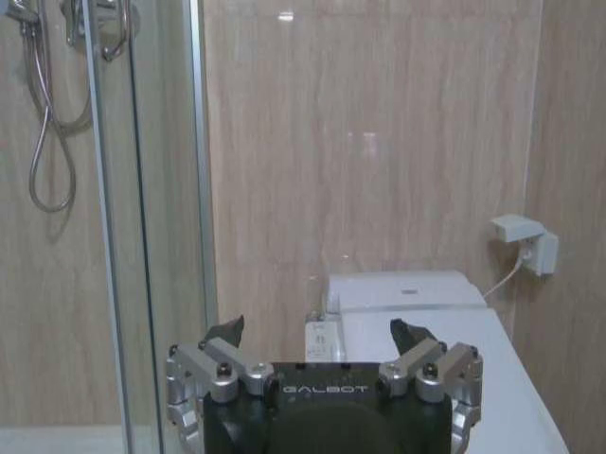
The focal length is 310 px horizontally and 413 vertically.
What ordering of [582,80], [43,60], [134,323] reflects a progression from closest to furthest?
[134,323] → [582,80] → [43,60]

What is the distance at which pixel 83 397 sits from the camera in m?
1.100

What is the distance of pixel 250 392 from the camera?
0.466ft

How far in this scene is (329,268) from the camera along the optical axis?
108.3cm

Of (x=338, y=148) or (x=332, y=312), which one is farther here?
(x=338, y=148)

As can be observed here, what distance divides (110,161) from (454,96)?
3.273 feet

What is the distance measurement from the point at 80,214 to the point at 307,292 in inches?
31.19

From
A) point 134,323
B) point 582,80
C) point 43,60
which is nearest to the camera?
point 134,323

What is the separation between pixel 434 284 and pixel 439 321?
144 mm

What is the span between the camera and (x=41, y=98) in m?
0.972

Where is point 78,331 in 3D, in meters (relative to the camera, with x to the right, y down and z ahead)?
(-0.798, 0.271, 1.075)

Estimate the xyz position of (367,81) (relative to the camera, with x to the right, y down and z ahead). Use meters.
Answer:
(0.202, -0.357, 0.994)

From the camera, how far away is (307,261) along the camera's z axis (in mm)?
1077

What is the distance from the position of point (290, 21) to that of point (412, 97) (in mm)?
432

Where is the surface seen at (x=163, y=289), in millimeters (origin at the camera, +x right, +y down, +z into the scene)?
(-364, 117, 788)

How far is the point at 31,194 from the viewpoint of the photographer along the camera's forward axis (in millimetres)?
950

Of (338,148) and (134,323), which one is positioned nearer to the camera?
(134,323)

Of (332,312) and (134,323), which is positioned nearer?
(134,323)

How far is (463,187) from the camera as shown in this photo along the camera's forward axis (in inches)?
41.51

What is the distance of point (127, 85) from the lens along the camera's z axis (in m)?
0.631

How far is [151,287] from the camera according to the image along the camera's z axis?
0.708 meters

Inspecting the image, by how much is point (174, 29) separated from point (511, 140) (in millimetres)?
1082

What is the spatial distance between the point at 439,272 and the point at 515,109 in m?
0.493
